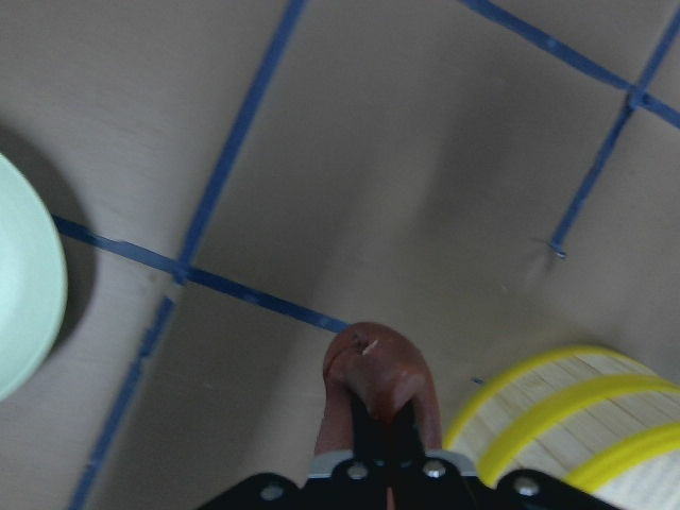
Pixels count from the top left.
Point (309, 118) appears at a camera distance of 32.6 cm.
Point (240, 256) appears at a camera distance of 33.8 cm.
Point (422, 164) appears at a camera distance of 34.5 cm.
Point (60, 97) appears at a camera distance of 30.0 cm.
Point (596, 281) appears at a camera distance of 38.6 cm.
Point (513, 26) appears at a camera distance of 33.4 cm.
